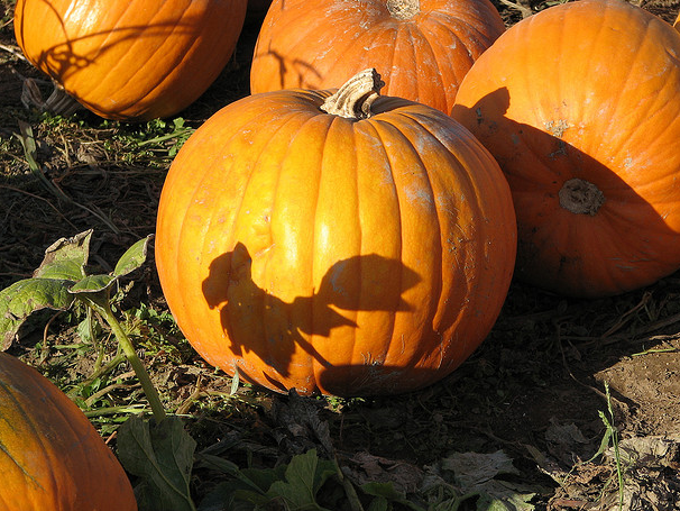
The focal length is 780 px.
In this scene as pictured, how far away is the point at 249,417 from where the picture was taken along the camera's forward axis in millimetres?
2705

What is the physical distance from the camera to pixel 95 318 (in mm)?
3122

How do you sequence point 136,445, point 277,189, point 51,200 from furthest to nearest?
point 51,200 → point 277,189 → point 136,445

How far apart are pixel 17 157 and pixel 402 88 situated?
81.2 inches

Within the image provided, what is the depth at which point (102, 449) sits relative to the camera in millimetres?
1833

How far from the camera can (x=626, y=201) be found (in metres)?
3.07

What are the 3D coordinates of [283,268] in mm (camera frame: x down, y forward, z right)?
(43, 2471, -180)

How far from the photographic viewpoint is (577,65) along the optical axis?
3.07 metres

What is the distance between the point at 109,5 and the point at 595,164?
101 inches

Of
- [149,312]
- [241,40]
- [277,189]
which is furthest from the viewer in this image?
[241,40]

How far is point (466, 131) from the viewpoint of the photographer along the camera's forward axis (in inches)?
113

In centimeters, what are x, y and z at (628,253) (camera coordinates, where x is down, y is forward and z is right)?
(-1, 315, 117)

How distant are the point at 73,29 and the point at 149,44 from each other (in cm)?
39

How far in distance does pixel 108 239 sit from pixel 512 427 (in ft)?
6.81

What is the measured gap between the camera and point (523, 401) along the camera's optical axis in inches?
113

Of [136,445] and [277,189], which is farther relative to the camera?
[277,189]

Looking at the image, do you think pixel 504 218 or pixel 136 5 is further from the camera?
pixel 136 5

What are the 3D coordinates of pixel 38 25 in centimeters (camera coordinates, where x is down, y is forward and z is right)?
(-123, 416, -161)

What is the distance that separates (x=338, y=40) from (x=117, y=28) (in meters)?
1.18

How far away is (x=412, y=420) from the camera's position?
9.01 ft

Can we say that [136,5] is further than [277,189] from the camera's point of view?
Yes

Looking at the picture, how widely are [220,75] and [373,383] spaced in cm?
305

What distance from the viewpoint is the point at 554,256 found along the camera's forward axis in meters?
3.21
